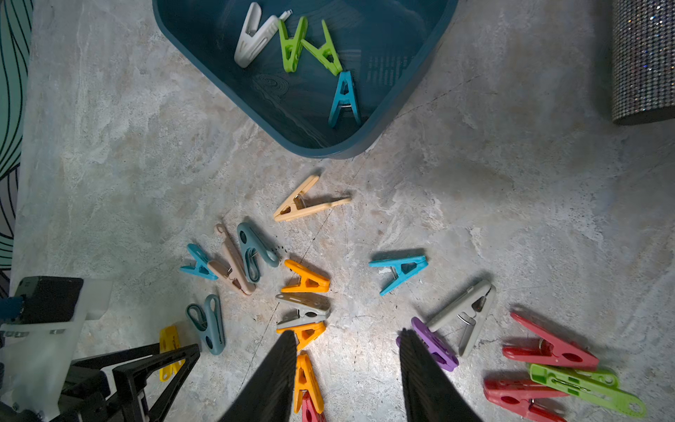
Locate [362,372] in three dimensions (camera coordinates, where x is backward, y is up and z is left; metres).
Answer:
(-0.218, -0.140, -0.020)

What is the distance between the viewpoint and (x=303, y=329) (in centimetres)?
22.3

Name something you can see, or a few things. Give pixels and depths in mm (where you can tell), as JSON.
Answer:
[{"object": "purple pin", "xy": [435, 346]}, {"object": "teal pin", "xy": [345, 98], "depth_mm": 216}, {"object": "orange pin", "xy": [306, 380], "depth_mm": 227}]

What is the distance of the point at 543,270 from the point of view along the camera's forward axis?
0.602 feet

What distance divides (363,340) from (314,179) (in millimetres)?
148

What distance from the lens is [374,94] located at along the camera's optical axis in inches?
8.54

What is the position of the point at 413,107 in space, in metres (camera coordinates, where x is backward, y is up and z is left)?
(-0.211, 0.084, -0.065)

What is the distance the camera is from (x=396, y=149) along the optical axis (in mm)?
214

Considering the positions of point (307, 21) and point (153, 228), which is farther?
point (153, 228)

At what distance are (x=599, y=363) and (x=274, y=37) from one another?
382 mm

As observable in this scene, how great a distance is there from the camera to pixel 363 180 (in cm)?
22.1

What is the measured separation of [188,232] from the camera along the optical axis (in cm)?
27.0

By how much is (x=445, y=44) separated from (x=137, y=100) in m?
0.354

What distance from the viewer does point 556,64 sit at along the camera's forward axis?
184mm

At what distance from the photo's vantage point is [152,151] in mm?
285

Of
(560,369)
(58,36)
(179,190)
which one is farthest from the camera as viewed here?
(58,36)

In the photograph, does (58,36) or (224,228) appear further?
(58,36)

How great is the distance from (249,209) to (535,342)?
275 millimetres
